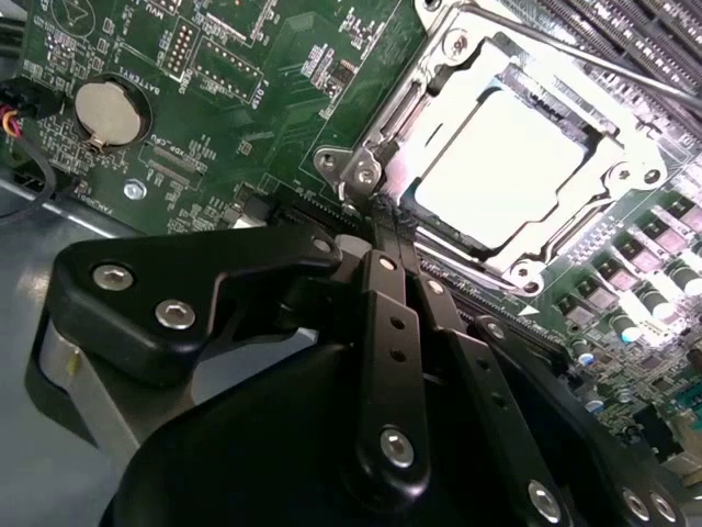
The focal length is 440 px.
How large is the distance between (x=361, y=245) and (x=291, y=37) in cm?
6.4

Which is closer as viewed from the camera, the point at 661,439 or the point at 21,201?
the point at 21,201

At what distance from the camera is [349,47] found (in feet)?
0.42

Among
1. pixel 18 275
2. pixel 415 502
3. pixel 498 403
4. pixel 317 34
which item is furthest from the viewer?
pixel 18 275

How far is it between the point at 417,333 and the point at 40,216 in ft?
0.44

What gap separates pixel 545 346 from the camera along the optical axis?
0.18 meters

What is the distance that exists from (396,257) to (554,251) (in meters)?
0.07

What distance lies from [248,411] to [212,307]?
20 millimetres

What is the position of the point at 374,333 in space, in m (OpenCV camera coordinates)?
(0.005, 0.014, 0.085)

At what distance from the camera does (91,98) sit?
13.1 centimetres

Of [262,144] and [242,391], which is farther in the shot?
[262,144]

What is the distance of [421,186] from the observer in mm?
142

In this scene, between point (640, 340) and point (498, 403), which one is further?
point (640, 340)

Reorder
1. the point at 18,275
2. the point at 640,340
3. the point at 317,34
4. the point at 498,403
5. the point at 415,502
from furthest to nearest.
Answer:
the point at 640,340 > the point at 18,275 > the point at 317,34 > the point at 498,403 > the point at 415,502

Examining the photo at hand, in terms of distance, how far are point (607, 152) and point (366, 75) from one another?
0.08 metres

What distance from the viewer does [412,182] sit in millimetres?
143

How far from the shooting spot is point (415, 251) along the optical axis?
0.13 m

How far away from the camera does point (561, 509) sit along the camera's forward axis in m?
0.06

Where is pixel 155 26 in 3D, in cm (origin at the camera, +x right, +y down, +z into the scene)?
(-5.7, -6.8, 12.6)

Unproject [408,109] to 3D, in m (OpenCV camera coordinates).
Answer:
(0.018, -0.046, 0.131)

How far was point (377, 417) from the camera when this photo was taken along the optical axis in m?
0.07

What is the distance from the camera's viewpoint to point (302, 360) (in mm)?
81
